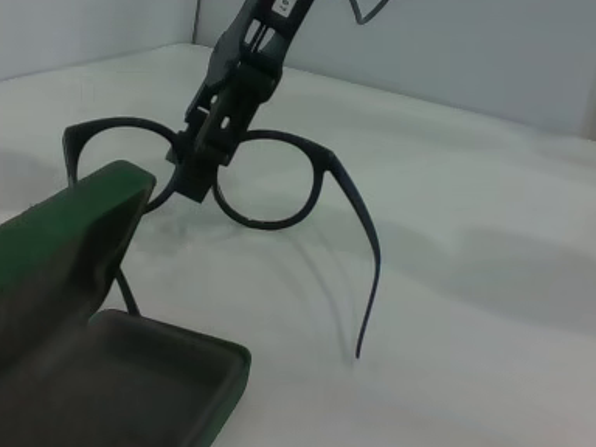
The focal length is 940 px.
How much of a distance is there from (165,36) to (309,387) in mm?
597

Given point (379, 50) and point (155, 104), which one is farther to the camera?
point (379, 50)

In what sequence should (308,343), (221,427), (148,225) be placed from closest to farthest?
(221,427) < (308,343) < (148,225)

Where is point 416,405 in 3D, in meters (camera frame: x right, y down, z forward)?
(0.046, 0.071, 0.379)

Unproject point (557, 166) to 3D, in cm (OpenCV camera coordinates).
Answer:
(20.0, -4.4, 74.7)

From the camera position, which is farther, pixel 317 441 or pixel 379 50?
pixel 379 50

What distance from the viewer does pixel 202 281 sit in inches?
17.64

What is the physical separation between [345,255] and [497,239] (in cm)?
11.3

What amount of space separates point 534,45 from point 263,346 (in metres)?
0.54

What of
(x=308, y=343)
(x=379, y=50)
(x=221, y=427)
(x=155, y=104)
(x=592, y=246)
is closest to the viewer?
(x=221, y=427)

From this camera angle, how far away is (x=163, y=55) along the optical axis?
0.88m

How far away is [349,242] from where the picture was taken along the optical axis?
52.7 cm

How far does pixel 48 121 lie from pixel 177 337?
31.6 cm

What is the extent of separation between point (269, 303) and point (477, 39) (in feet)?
1.63

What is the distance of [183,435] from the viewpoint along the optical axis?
0.32m

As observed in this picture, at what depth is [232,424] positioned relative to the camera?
344mm

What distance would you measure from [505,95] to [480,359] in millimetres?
487

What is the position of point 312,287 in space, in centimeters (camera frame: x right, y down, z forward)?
(0.7, 3.1, 46.4)

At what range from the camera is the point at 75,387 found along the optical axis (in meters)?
0.33

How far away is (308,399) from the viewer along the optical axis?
36.9cm

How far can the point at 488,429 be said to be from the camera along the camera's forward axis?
373 millimetres

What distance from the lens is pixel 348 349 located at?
412 mm

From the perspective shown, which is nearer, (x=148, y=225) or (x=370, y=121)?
(x=148, y=225)
